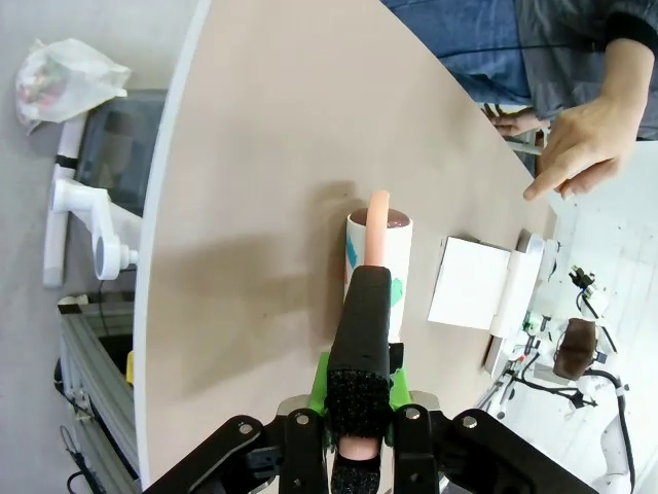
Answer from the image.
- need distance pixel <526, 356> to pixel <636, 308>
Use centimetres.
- They're about 195.7 cm apart.
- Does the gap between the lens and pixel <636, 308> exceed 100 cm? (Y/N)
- Y.
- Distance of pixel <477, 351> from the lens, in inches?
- It's about 27.8 in away.
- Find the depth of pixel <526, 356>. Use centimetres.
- The depth is 199.6 cm.
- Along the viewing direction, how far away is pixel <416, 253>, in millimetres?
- Approximately 362 mm.
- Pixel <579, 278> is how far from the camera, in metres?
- It's about 1.991 m away.
